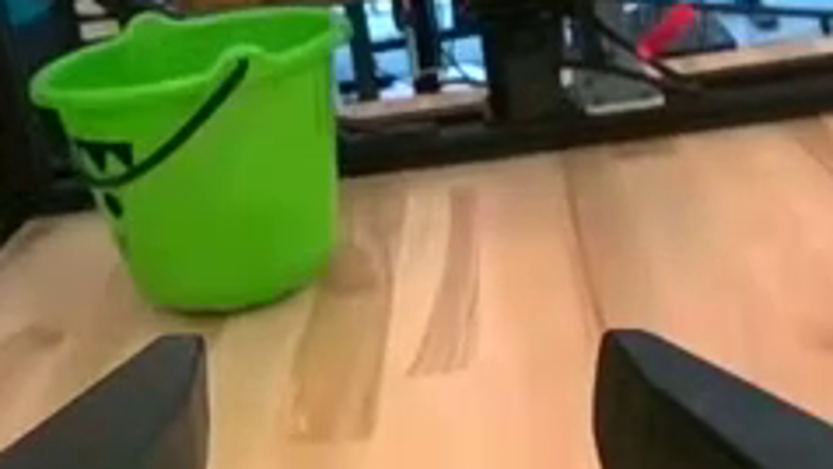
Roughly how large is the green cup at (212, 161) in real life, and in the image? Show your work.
True size ≈ 13.2 cm
Edge pixels: (75, 161), (337, 161)
Size in pixels = 337 - 75 = 262 px
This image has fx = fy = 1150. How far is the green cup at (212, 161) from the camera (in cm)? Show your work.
Distance from the camera = focal length · true size / size in pixels = 1150 · 13.2 / 262 = 57.9 cm
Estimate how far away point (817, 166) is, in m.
0.65
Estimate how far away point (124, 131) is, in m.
0.53
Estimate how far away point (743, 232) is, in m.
0.58
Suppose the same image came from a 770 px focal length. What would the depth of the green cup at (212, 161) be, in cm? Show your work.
Distance from the camera = focal length · true size / size in pixels = 770 · 13.2 / 262 = 38.8 cm
